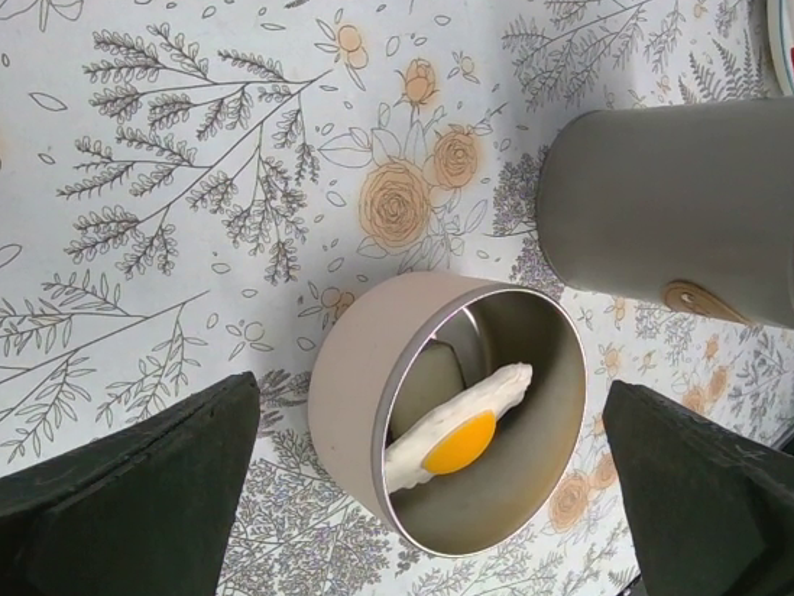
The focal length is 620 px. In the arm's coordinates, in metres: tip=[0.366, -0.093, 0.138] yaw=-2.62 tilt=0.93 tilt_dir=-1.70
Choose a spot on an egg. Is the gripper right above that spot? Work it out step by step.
Egg: at (441, 444)
Going straight down, the gripper lands at: (237, 323)
Offset right in the image ≈ 0.065 m
Offset up in the image ≈ -0.051 m
Image right, in the arm's axes = (cos(yaw), sin(yaw)) = (cos(-2.62), sin(-2.62)) = (-0.867, -0.498)
Image up, in the arm's axes = (-sin(yaw), cos(yaw)) = (0.498, -0.867)
Move = offset right × image right + offset up × image up = 0.065 × (-0.867, -0.498) + (-0.051) × (0.498, -0.867) = (-0.082, 0.012) m
Goal = tip + move = (0.366, -0.093) + (-0.082, 0.012) = (0.284, -0.081) m
Length of the move = √((-0.082)² + 0.012²) = 0.083 m
Lined up (within 0.02 m)? 0.083 ≥ 0.02, so no
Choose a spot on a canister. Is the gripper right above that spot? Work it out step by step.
Canister: at (752, 211)
Going straight down, the gripper lands at: (237, 323)
Offset right in the image ≈ 0.166 m
Offset up in the image ≈ 0.044 m
Image right, in the arm's axes = (cos(yaw), sin(yaw)) = (cos(-2.62), sin(-2.62)) = (-0.867, -0.498)
Image up, in the arm's axes = (-sin(yaw), cos(yaw)) = (0.498, -0.867)
Move = offset right × image right + offset up × image up = 0.166 × (-0.867, -0.498) + 0.044 × (0.498, -0.867) = (-0.122, -0.121) m
Goal = tip + move = (0.366, -0.093) + (-0.122, -0.121) = (0.244, -0.214) m
Length of the move = √((-0.122)² + (-0.121)²) = 0.172 m
Lined up (within 0.02 m)? 0.172 ≥ 0.02, so no
